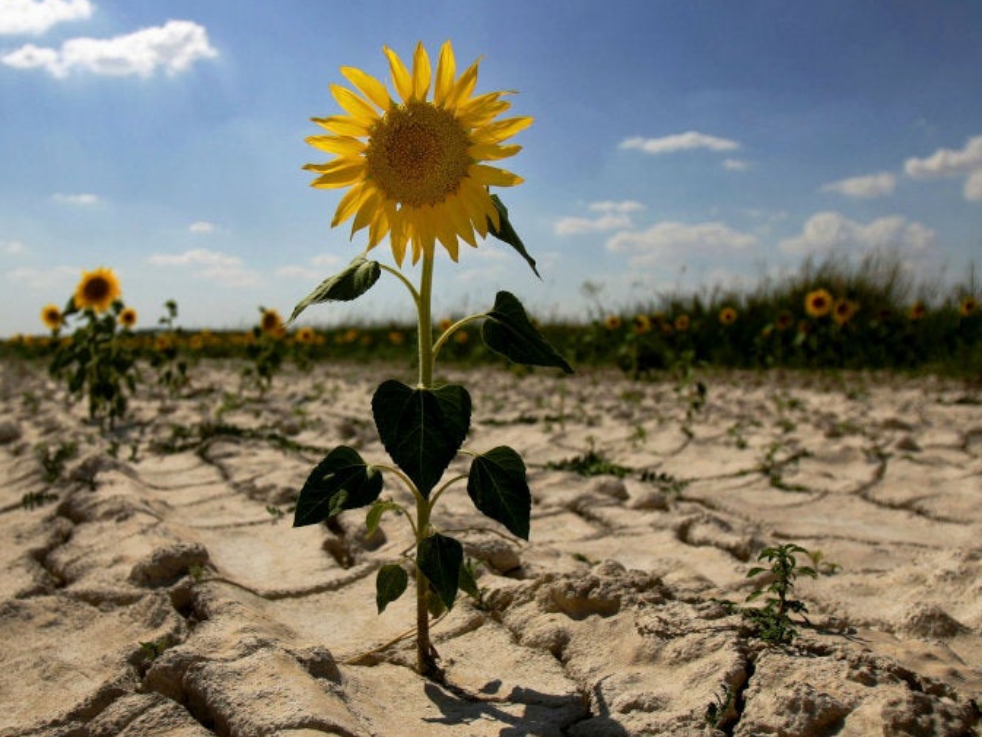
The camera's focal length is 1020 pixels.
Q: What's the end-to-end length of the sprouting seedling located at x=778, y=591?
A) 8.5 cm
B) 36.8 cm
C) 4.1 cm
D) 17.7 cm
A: A) 8.5 cm
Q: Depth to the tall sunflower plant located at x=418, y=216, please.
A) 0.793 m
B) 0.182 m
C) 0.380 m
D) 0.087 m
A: A) 0.793 m
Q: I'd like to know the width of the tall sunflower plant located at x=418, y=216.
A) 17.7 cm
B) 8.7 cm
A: A) 17.7 cm
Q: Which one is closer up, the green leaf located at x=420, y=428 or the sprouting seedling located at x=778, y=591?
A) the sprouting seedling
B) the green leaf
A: B) the green leaf
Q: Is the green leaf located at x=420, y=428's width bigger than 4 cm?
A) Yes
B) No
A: A) Yes
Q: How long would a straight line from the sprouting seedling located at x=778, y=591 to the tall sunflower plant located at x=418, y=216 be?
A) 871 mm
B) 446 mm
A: B) 446 mm
